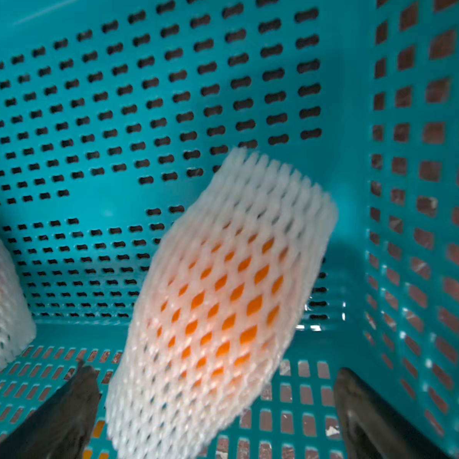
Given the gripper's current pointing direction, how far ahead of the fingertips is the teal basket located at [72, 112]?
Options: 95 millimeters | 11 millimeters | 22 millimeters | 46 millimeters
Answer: 95 millimeters
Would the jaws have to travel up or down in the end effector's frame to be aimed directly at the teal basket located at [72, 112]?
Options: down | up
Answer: up
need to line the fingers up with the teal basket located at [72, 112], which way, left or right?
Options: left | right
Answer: left
